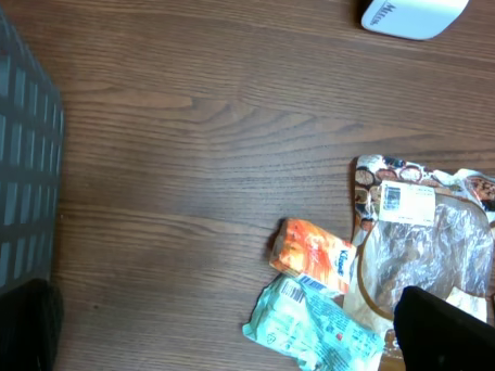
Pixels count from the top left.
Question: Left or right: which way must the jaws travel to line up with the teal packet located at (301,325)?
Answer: From what I can see, right.

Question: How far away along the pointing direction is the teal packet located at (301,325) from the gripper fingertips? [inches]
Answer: Roughly 6.8 inches ahead of the tips.

